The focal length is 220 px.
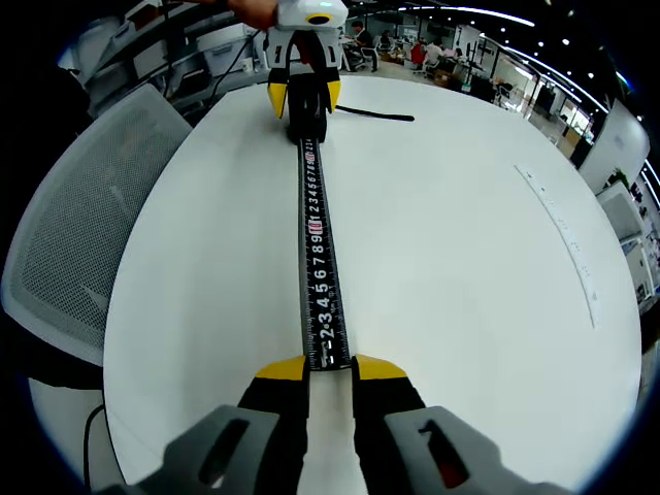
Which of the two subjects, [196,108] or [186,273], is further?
[196,108]

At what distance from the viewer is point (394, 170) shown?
0.735 feet

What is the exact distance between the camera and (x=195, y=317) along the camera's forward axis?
0.140m

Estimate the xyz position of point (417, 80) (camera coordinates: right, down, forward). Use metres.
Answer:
(1.607, -3.323, 2.967)

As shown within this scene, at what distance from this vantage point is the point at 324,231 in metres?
0.172

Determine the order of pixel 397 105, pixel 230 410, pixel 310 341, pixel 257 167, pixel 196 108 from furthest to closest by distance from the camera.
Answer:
pixel 196 108 → pixel 397 105 → pixel 257 167 → pixel 310 341 → pixel 230 410

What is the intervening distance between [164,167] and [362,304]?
392 millimetres

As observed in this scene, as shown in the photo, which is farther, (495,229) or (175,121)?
(175,121)

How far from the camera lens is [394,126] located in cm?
28.6

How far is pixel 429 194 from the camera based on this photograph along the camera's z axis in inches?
8.13

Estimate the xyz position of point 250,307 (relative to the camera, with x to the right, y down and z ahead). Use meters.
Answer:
(-0.060, 0.038, 0.146)

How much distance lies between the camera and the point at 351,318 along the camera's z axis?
0.472ft

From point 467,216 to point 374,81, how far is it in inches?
19.16

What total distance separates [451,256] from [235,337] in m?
0.182

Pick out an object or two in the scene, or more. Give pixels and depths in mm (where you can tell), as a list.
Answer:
- grey mesh chair (73, 259)
- case (308, 111): 216 mm
- blade (315, 267): 153 mm

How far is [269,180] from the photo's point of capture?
21.4cm

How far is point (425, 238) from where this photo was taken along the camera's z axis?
178 millimetres

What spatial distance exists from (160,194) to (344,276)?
0.263 metres
